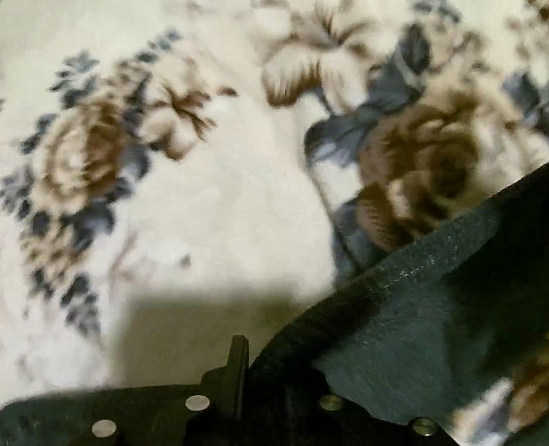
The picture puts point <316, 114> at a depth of 0.214 meters.
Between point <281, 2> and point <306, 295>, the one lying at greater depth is point <281, 2>.
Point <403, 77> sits 0.214 meters from the camera.
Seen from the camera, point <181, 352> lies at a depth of 0.195 meters.
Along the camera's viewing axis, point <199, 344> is 0.195 meters out.
